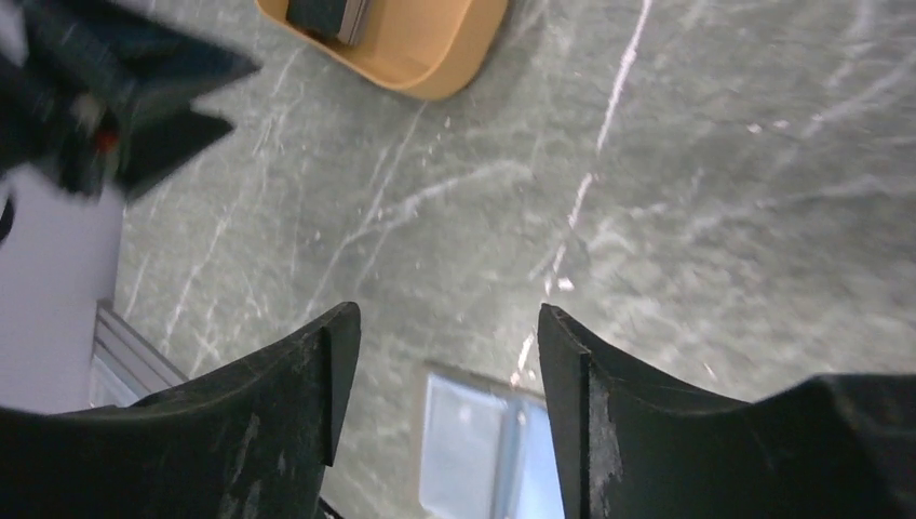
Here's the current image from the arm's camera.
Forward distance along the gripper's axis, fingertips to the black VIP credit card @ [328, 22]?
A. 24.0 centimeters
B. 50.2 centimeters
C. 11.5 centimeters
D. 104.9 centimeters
A. 24.0 centimeters
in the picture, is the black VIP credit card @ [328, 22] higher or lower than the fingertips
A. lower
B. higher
B. higher
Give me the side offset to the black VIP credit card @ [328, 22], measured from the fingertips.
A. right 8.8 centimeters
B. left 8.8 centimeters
B. left 8.8 centimeters
